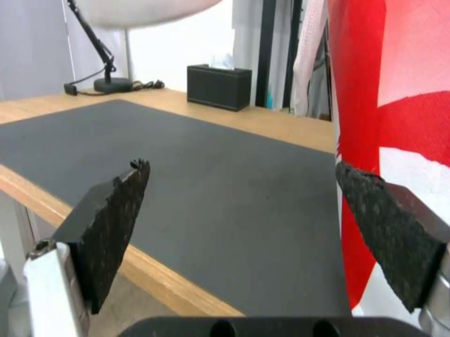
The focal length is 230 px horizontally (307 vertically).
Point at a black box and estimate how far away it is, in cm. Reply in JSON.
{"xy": [221, 88], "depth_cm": 75.7}
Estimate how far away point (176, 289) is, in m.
0.23
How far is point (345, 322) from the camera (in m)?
0.05
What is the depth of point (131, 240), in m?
0.28
